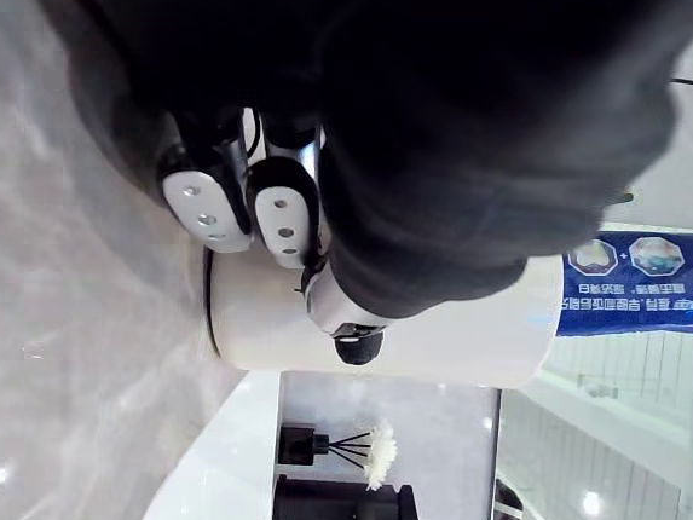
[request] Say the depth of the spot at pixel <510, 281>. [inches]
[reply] 2.7
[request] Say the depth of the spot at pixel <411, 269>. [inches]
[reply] 2.7
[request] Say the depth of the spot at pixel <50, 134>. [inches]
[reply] 2.7
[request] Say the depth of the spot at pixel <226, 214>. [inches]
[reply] 4.3
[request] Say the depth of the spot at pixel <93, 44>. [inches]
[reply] 3.3
